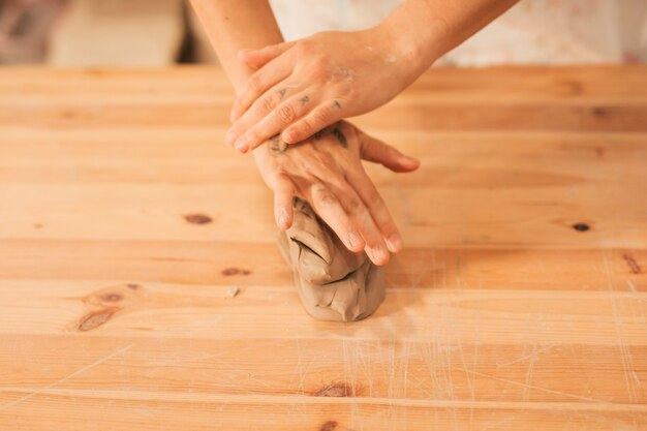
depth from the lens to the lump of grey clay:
0.913 metres
